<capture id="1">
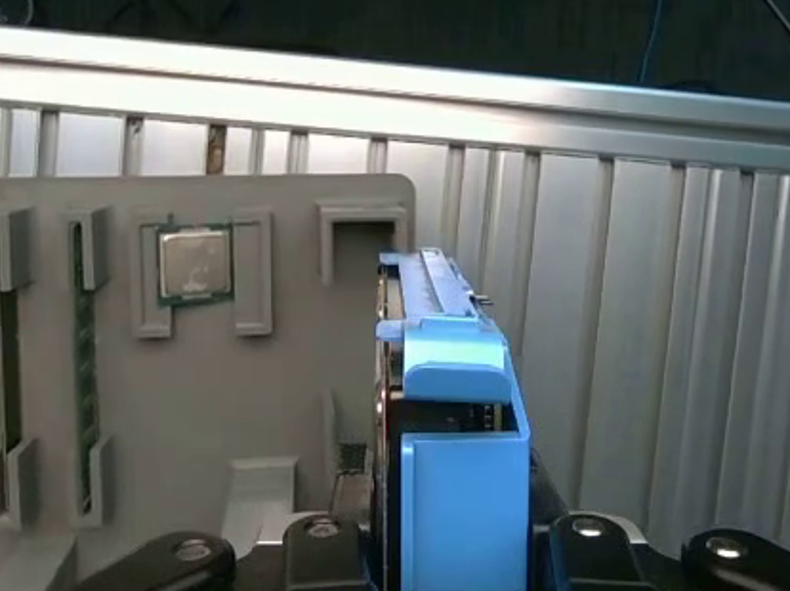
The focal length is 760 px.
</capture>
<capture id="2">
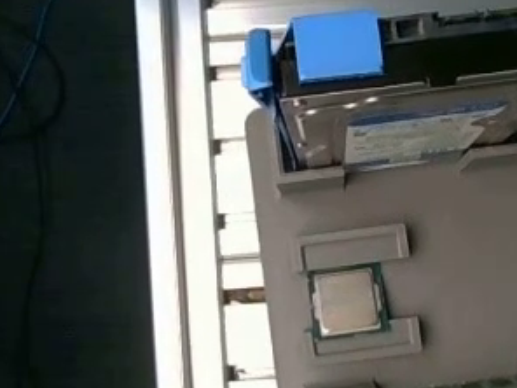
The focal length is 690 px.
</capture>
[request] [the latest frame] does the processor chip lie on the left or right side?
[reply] right
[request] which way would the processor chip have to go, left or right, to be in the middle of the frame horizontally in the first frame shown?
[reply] right
